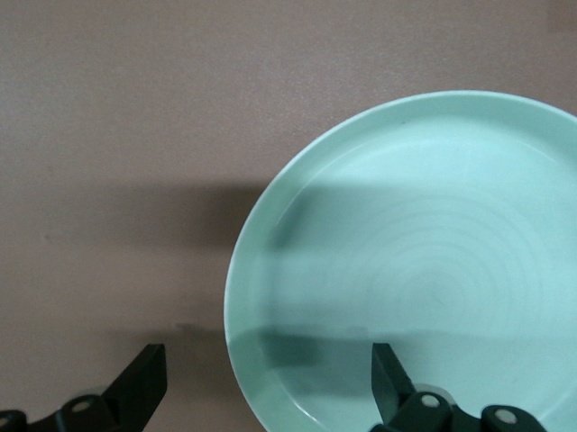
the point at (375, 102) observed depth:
14.6 cm
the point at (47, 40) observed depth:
14.7 cm
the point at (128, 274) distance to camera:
16.4 cm
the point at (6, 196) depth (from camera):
16.0 cm
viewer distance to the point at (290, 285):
15.8 cm
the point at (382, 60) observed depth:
14.3 cm
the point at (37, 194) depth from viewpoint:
15.9 cm
